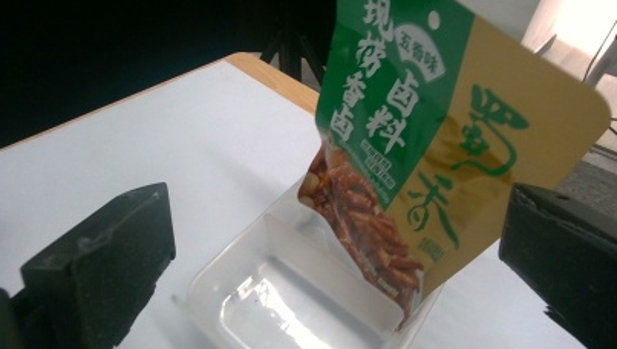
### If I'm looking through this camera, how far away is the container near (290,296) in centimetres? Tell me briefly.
About 28.8 centimetres.

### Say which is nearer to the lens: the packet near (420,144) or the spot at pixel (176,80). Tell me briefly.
I'd say the packet near (420,144).

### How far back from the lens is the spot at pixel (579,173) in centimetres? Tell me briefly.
Depth: 128.8 centimetres.

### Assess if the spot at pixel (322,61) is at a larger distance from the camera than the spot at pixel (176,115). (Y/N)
Y

